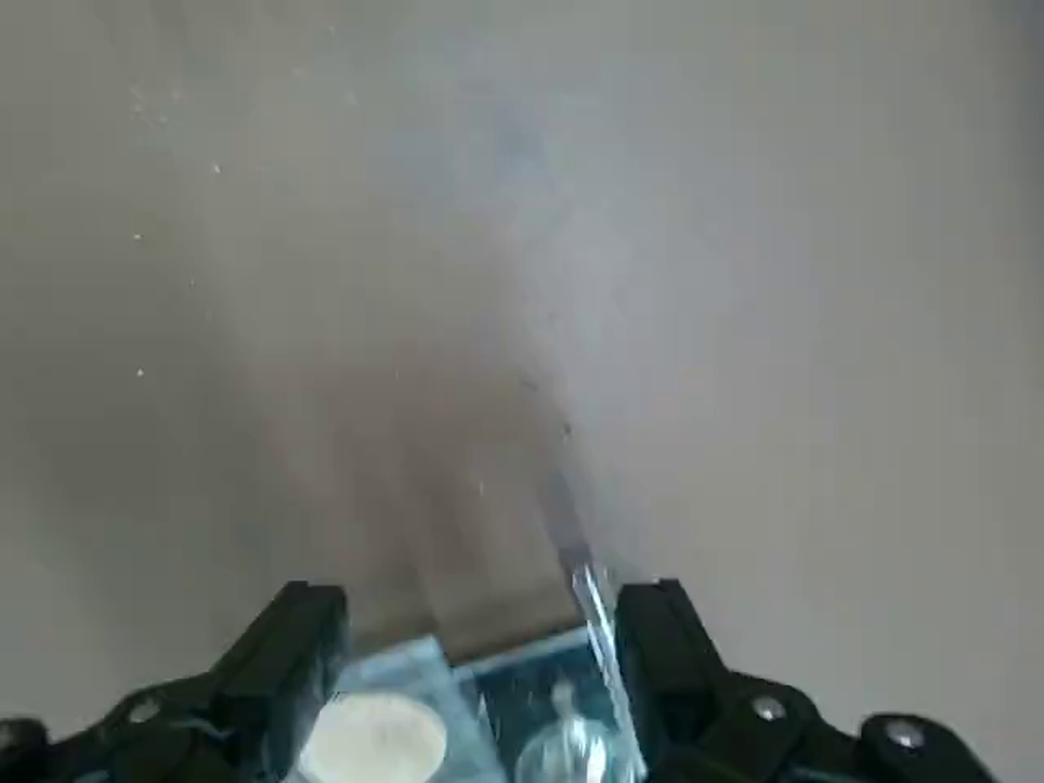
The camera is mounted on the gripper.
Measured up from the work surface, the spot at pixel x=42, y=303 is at 0.0 centimeters.
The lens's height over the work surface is 34.4 centimeters.
